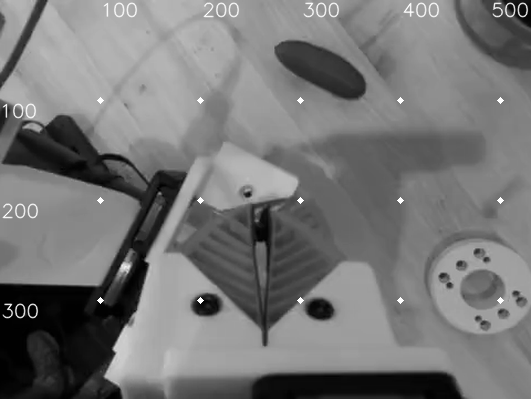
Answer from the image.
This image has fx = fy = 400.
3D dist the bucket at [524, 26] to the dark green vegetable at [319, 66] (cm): 15.5
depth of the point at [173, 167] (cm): 43.5
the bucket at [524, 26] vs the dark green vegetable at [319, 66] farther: dark green vegetable
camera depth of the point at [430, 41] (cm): 37.6
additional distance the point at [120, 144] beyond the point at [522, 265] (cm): 7.2
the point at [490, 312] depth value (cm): 37.9
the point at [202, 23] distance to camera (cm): 41.0
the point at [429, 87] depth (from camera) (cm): 38.1
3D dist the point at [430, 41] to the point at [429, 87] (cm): 4.2
